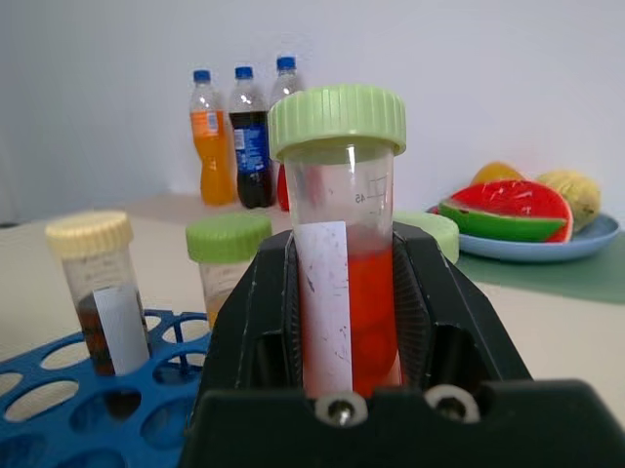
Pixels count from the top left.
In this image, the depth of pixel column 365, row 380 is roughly 87 millimetres.
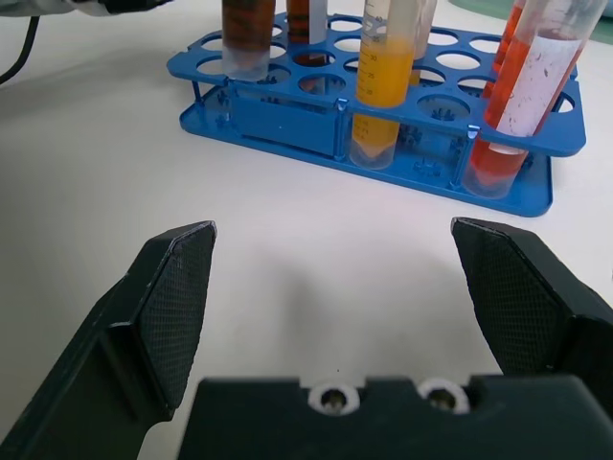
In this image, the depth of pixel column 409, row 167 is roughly 224 millimetres.
